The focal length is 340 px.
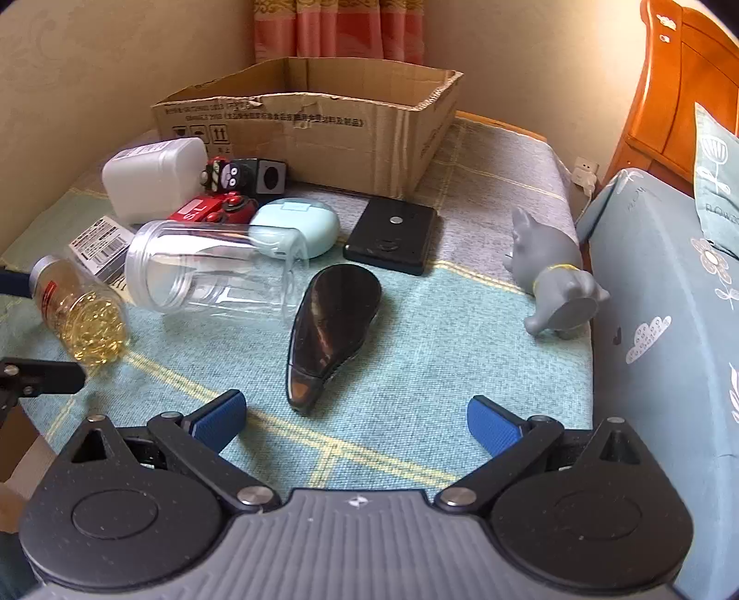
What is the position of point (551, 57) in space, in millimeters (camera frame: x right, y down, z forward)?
(585, -788, 694)

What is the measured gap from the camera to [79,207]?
26.7 cm

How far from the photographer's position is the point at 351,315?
169 mm

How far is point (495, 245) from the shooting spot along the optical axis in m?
0.226

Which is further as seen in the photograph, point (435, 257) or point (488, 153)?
point (488, 153)

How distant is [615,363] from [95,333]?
78.8 centimetres

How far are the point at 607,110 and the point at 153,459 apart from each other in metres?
1.276

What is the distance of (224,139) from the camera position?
0.244 m

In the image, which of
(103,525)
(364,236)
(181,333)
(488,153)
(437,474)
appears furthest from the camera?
(488,153)

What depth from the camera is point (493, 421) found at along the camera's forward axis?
107 mm

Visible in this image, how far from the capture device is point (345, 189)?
0.818 ft

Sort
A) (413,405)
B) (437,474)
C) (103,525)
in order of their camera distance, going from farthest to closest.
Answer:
(413,405) > (437,474) > (103,525)

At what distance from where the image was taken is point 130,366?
0.518ft

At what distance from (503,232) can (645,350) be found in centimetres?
48.4

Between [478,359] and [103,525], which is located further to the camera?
[478,359]

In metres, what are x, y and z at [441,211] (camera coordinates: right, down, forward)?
(0.062, -0.079, 0.247)

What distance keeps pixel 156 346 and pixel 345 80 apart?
413mm

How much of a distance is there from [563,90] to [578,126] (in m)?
0.133

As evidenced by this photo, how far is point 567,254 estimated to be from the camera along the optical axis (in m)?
0.167

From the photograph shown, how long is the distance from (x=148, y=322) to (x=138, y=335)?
0.010 metres

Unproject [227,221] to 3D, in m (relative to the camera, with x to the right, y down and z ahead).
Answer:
(-0.082, -0.059, 0.197)

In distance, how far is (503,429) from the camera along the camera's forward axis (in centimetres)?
9.9

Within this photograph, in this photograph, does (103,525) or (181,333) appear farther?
(181,333)
